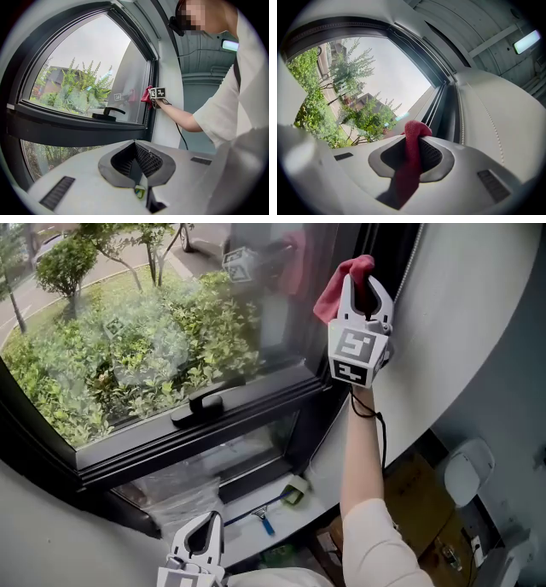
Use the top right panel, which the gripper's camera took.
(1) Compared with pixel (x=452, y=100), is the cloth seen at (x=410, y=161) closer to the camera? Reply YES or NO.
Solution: YES
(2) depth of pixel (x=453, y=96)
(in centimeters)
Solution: It's 25.6 centimeters away.
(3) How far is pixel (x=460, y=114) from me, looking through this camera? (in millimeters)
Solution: Its depth is about 173 millimeters.
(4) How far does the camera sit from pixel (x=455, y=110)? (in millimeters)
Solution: Maybe 181 millimeters.
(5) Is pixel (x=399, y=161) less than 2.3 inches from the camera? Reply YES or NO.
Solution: NO
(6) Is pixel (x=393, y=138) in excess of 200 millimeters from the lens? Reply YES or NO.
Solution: NO
